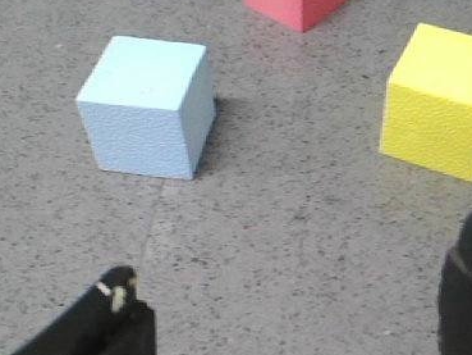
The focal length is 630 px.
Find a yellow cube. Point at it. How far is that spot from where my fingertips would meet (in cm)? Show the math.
Where the fingertips would meet: pixel (294, 307), depth ≈ 11.7 cm
Yellow cube: pixel (449, 77), depth ≈ 35.4 cm
Forward = object depth − fingertip depth = 35.4 − 11.7 = 23.7 cm
Right of the fingertips ≈ 9.3 cm
Down from the fingertips ≈ -6.3 cm
Straight-line distance = √(forward² + right² + down²) = √(23.7² + 9.3² + (-6.3)²) = 26.2 cm
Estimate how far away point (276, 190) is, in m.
0.377
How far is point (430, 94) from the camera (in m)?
0.347
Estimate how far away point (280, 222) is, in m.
0.360
